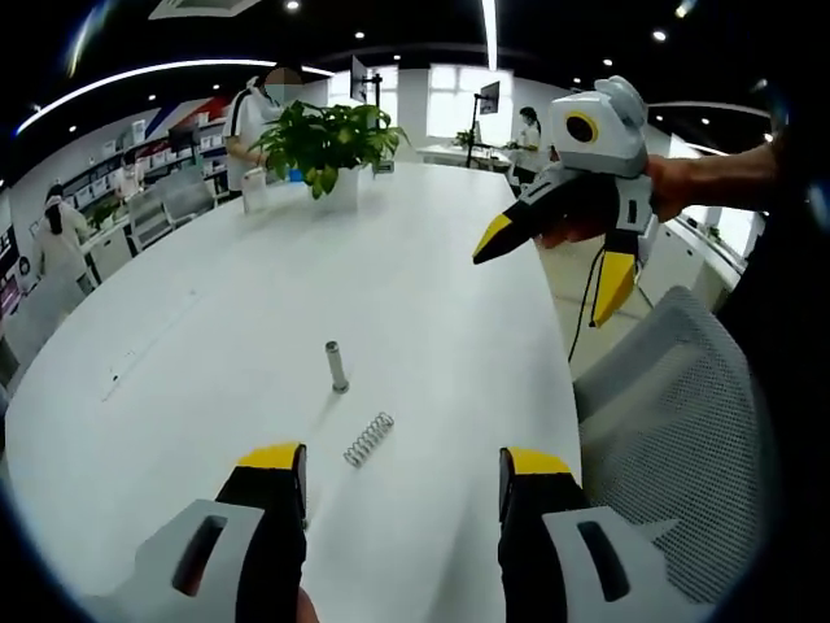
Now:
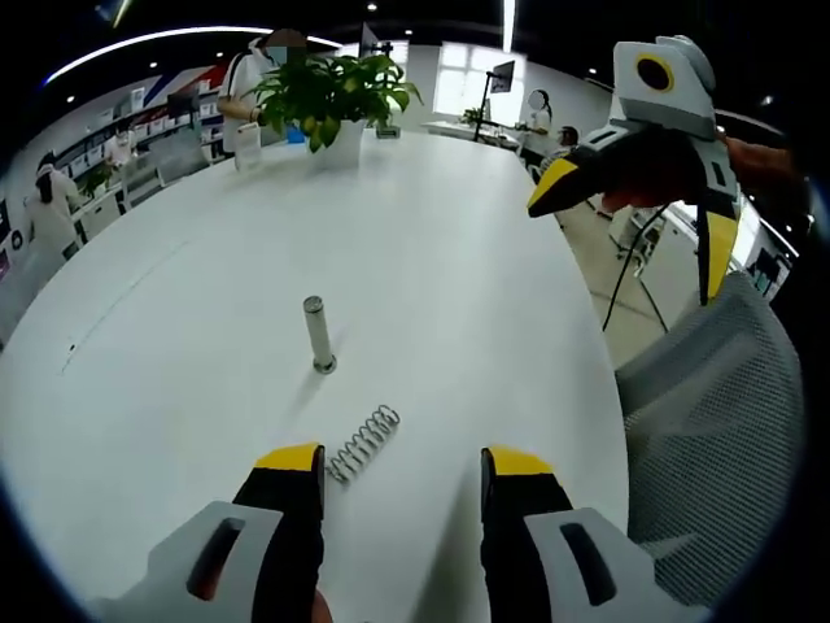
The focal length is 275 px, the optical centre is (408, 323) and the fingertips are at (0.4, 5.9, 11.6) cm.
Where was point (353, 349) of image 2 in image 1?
[361, 375]
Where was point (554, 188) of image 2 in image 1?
[494, 240]
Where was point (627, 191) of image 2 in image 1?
[563, 229]
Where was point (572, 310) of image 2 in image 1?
[539, 332]
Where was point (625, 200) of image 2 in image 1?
[562, 237]
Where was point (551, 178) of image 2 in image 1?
[492, 231]
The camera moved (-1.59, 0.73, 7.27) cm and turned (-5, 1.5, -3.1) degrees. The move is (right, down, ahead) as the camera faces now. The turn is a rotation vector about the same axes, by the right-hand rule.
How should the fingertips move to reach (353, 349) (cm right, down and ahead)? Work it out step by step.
Same point in image 1: (361, 375)
Lens distortion: small
Without the rotation = (361, 375) rotated by (5, -1.5, 3.1) degrees = (352, 348)
Shift in x = 352 - 353 = -1 px, too small to triangulate
Depth by eye ≈ 20.0 cm
Right of the camera = (x - centre x) * depth / focal length = (353 - 408) * 20.0 / 275 = -4.0 cm
Down from the camera = (y - centre y) * depth / focal length = (349 - 323) * 20.0 / 275 = 1.9 cm
Offset = (right, down, depth) - fingertips = (-4.0, 1.9, 20.0) - (0.4, 5.9, 11.6) = (-4.4, -4.0, 8.4) cm
Would closing now pinch that exact spot? no
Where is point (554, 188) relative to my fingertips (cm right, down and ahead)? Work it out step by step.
Same point in image 1: (494, 240)
Lens distortion: too large to triangulate
Depth by eye ≈ 13.5 cm
Right of the camera ≈ 8.9 cm
Down from the camera ≈ -8.2 cm
Offset = (right, down, depth) - fingertips = (8.9, -8.2, 13.5) - (0.4, 5.9, 11.6) = (8.5, -14.1, 1.9) cm
Would closing now pinch that exact spot? no
